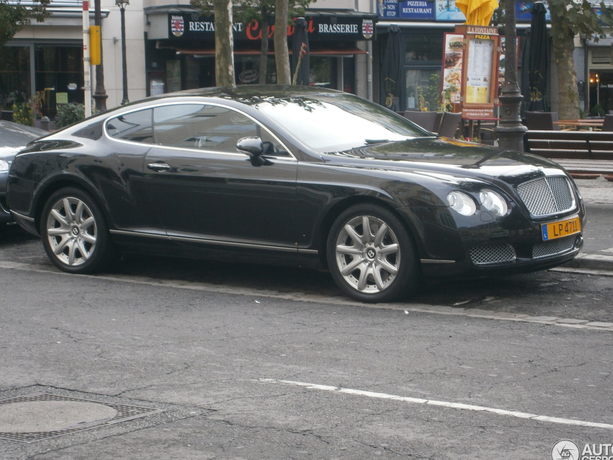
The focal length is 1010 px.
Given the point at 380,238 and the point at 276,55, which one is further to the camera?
the point at 276,55

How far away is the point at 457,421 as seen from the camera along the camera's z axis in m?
4.50

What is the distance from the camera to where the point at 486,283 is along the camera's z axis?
26.3 ft

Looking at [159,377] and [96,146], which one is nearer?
[159,377]

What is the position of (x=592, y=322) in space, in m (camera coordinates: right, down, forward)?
(1.88, 0.61, 6.62)

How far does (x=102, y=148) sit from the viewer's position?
847cm

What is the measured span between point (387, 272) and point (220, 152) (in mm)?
1700

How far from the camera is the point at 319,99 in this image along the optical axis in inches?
328

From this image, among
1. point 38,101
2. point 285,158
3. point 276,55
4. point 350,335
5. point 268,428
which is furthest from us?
point 38,101

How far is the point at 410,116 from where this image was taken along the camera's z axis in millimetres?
17790

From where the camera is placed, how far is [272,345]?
6.06 meters

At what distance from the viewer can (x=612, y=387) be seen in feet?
16.5

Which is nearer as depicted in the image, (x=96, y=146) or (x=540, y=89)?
(x=96, y=146)

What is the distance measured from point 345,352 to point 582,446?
1.93 meters

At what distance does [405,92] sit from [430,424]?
29.9m

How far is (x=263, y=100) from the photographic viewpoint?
810cm

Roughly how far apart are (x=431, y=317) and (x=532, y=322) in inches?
26.2

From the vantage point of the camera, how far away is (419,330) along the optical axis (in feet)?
21.0

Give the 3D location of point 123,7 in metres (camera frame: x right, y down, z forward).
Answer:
(-4.48, -5.45, 24.58)

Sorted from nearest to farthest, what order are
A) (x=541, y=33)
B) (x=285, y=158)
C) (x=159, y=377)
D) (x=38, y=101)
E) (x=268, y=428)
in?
(x=268, y=428), (x=159, y=377), (x=285, y=158), (x=541, y=33), (x=38, y=101)

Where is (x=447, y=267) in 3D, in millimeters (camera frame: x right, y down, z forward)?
(975, 259, 6953)

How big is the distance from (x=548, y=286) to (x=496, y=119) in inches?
504

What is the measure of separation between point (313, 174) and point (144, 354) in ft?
7.12
